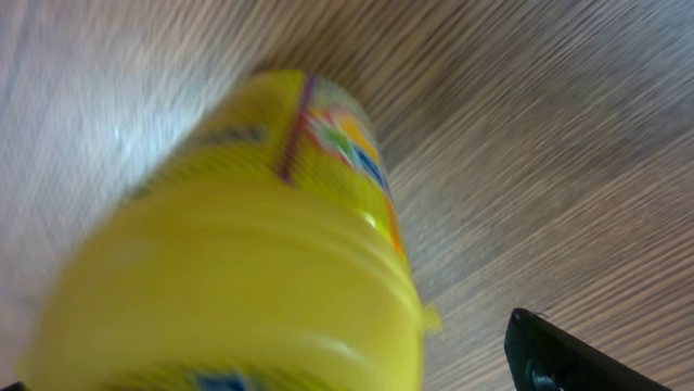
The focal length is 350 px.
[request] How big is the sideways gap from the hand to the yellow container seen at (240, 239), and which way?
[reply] 2.0 centimetres left
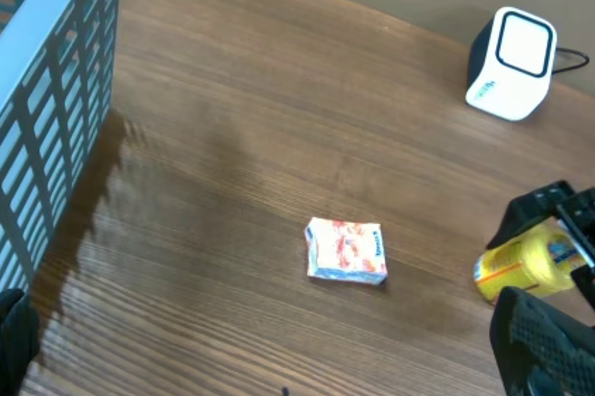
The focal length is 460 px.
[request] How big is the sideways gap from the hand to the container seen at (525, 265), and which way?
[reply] 22.3 centimetres right
